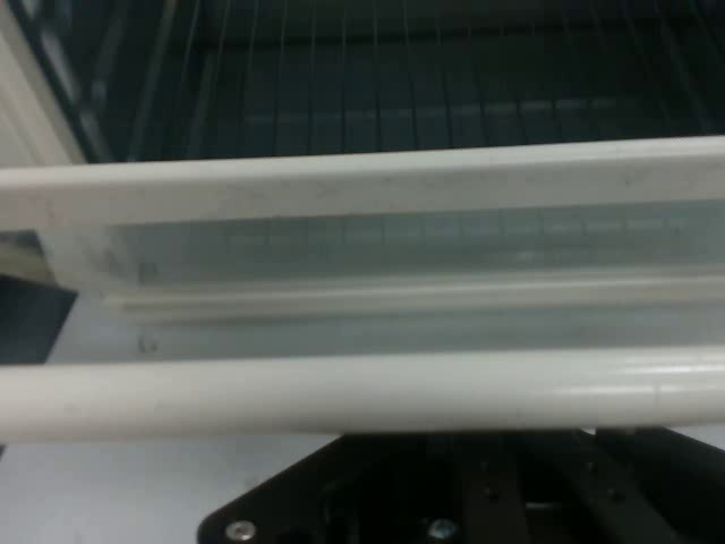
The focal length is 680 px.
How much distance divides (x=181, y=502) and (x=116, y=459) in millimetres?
47

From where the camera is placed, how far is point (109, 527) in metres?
0.35

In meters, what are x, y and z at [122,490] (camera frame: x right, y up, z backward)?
(-0.126, -0.115, -0.363)

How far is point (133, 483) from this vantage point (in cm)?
36.5

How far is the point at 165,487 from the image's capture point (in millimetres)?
362

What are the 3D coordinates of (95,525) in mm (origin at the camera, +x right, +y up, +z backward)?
(-136, -130, -352)

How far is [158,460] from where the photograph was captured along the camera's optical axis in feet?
1.22

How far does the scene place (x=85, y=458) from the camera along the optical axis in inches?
14.80

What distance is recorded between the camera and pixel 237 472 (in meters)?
0.36

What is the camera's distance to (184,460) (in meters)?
0.37

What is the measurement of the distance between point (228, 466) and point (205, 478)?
1.3cm

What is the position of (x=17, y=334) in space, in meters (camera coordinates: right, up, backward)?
(-0.212, -0.039, -0.425)

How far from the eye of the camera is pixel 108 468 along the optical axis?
14.61 inches

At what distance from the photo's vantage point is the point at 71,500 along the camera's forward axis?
36.1 cm
